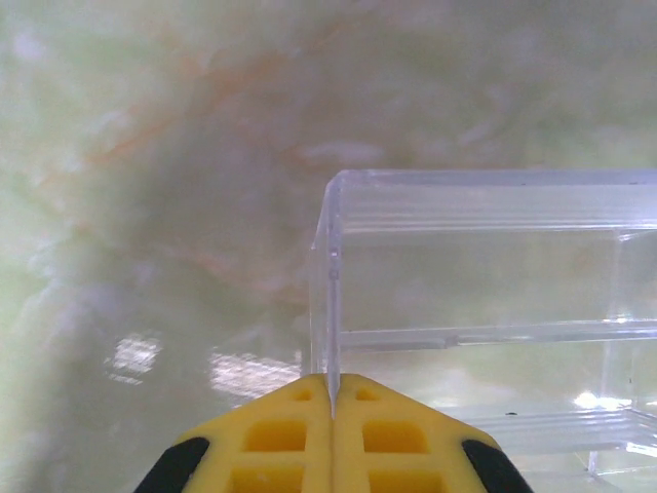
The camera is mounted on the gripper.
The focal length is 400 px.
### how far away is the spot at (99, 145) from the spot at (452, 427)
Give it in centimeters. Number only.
13.8

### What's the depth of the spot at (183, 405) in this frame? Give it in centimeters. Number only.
15.8

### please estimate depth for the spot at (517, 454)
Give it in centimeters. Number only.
17.1

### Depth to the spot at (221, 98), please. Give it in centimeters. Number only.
14.1

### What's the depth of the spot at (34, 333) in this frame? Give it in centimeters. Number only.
14.4

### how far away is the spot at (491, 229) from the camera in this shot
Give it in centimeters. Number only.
16.5

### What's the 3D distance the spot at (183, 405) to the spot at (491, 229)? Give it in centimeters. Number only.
14.2

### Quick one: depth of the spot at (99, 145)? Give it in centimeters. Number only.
13.7

